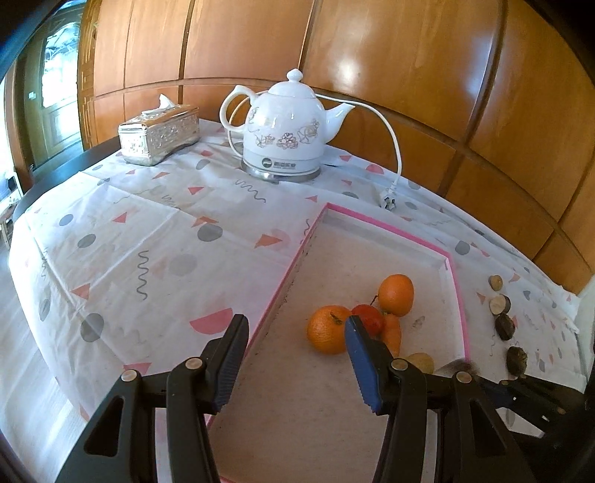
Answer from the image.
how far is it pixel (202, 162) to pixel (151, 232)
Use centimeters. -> 19.9
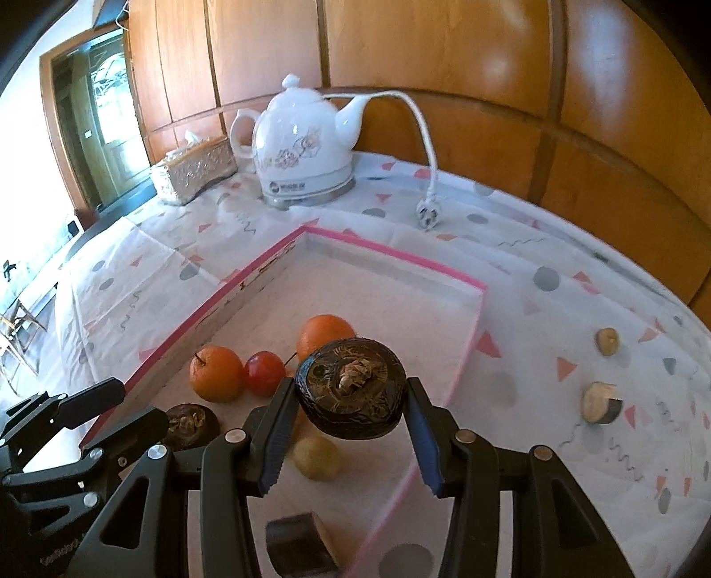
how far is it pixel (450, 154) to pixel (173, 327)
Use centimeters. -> 43.4
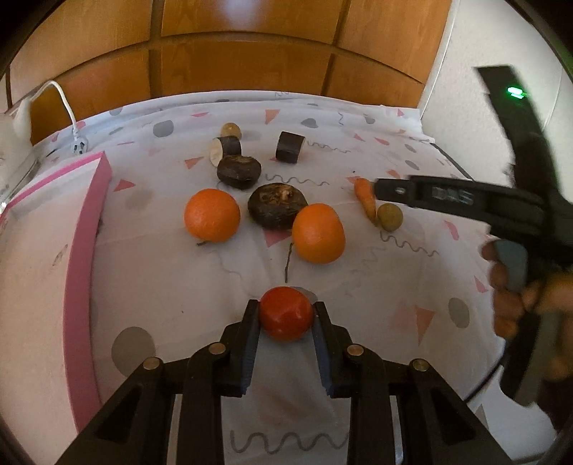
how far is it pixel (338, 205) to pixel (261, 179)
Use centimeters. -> 8.1
